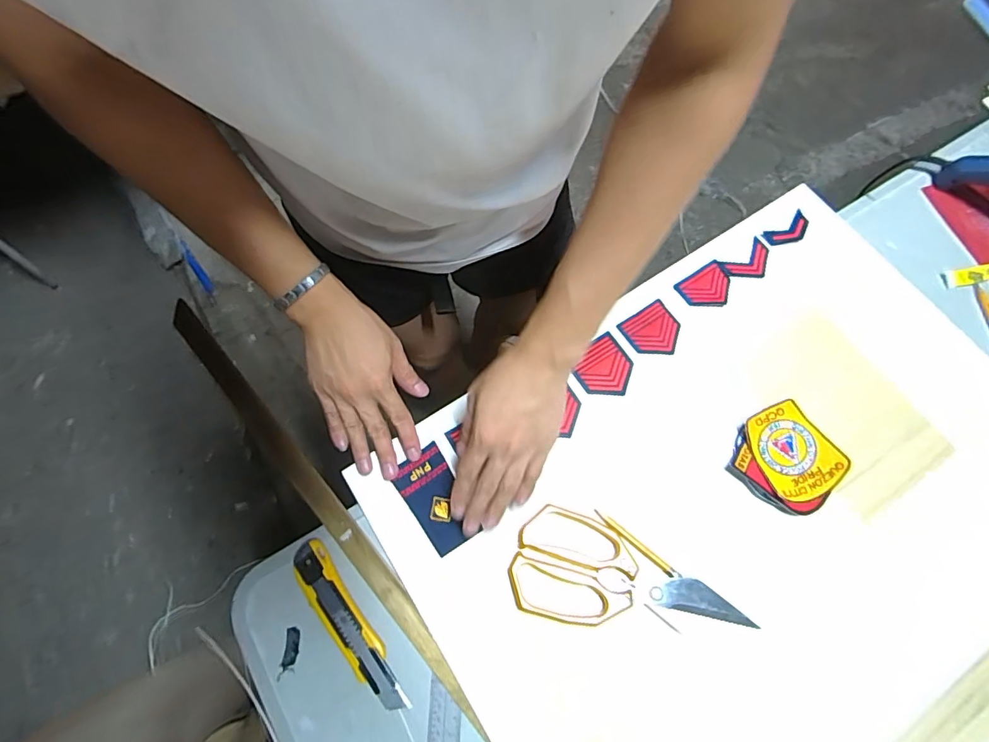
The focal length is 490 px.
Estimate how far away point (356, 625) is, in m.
0.442
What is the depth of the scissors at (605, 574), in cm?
46.3
